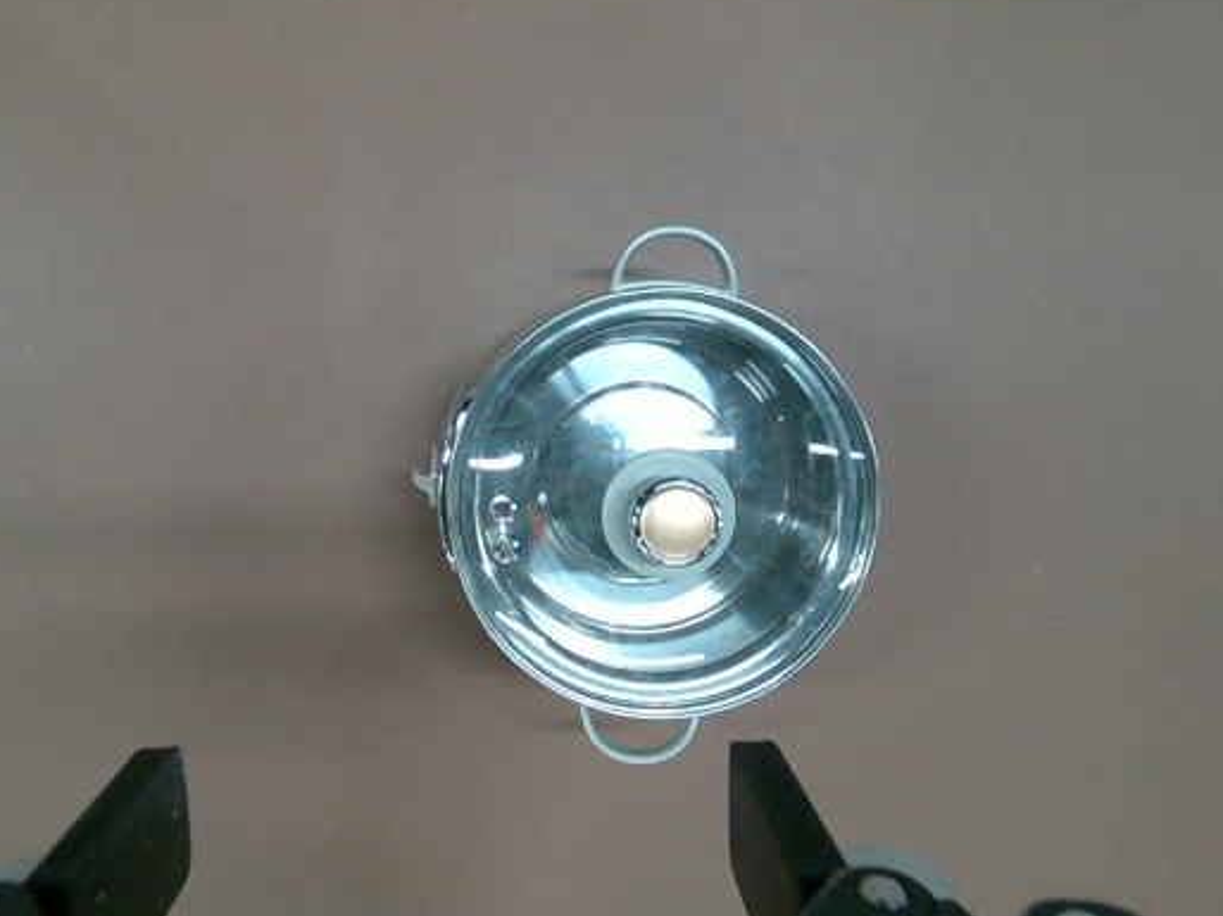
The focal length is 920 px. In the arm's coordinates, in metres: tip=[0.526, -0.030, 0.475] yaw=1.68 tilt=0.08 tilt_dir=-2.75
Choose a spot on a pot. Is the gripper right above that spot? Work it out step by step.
Pot: pixel (669, 529)
Going straight down, the gripper lands at: (510, 496)
Offset right in the image ~ 0.082 m
Offset up in the image ~ -0.006 m
Image right, in the arm's axes = (cos(yaw), sin(yaw)) = (cos(1.68), sin(1.68)) = (-0.109, 0.994)
Image up, in the arm's axes = (-sin(yaw), cos(yaw)) = (-0.994, -0.109)
Move = offset right * image right + offset up * image up = 0.082 * (-0.109, 0.994) + (-0.006) * (-0.994, -0.109) = (-0.003, 0.082) m
Goal = tip + move = (0.526, -0.030) + (-0.003, 0.082) = (0.523, 0.052) m
Distance to move = sqrt((-0.003)**2 + 0.082**2) = 0.082 m
Lined up (within 0.02 m)? 0.082 >= 0.02, so no
